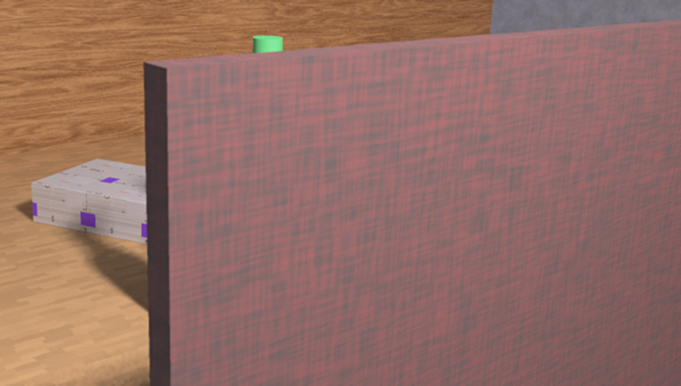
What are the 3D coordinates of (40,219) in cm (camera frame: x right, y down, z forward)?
(-41.3, 3.7, 120.8)

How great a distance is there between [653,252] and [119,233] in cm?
69.2

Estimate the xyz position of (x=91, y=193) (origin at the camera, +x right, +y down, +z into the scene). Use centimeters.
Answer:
(-33.1, 0.1, 116.5)

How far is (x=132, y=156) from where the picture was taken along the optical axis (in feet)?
5.127

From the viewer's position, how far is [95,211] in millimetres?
1169

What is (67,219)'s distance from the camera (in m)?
1.191

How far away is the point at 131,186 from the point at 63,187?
8.9cm

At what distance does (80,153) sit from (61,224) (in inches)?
15.39

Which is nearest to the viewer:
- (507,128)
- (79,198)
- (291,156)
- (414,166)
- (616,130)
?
(291,156)

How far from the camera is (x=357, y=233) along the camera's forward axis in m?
0.499

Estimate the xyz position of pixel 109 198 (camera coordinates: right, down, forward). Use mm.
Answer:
(-303, 7, 1155)

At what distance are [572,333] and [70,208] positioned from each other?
2.417ft

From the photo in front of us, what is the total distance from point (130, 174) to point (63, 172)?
0.094 meters

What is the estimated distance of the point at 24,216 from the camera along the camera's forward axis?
4.047 ft

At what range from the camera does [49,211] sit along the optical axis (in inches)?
47.20

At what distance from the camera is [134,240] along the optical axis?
1.158 m

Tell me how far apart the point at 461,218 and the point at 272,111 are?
179 mm

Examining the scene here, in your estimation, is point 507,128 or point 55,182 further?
point 55,182

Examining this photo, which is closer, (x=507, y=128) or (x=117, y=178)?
(x=507, y=128)

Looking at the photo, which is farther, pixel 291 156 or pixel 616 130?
pixel 616 130

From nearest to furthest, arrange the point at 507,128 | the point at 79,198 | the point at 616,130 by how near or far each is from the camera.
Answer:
1. the point at 507,128
2. the point at 616,130
3. the point at 79,198

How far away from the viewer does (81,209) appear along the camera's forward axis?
1.177 m

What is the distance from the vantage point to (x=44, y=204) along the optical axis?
119.9 cm
